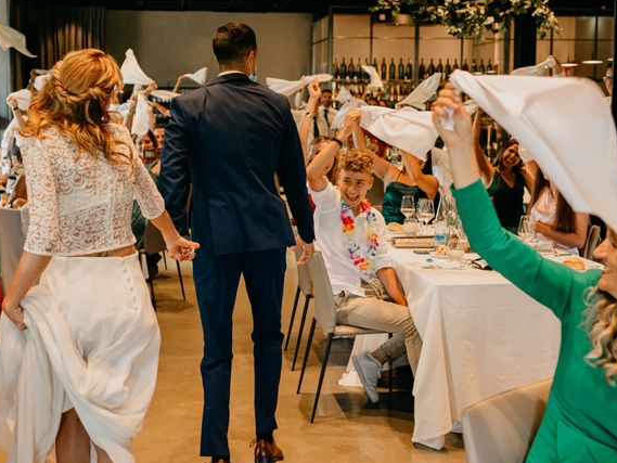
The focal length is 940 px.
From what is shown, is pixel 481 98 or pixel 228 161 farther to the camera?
pixel 228 161

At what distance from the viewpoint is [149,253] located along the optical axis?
6.84 meters

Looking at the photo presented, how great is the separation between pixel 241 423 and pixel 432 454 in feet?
3.07

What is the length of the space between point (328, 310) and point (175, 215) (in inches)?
43.9

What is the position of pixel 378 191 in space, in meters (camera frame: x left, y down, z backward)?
(-0.62, -0.35, -8.31)

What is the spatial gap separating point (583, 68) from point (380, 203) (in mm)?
8230

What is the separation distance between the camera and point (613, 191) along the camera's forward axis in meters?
1.51

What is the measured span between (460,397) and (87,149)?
2.02m

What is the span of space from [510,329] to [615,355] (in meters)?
2.18

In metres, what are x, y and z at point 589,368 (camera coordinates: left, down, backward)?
(-0.56, 0.27, -1.87)

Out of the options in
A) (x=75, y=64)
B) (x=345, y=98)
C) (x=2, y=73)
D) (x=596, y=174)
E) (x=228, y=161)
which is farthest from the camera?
(x=2, y=73)

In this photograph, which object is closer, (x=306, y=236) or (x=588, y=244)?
(x=306, y=236)

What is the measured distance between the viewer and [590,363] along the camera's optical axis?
73.0 inches

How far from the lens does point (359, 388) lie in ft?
16.5

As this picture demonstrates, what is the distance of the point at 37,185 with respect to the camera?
2652 mm

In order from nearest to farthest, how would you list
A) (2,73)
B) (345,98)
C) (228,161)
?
(228,161) < (345,98) < (2,73)

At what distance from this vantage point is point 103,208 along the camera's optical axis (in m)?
2.76

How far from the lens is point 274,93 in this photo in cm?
357

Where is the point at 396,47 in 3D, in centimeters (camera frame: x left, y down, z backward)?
(-154, -323, -1658)

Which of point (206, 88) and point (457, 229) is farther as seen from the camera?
point (457, 229)

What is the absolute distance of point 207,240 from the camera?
3471 millimetres

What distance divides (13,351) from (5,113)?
12.4 metres

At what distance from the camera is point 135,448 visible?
4052mm
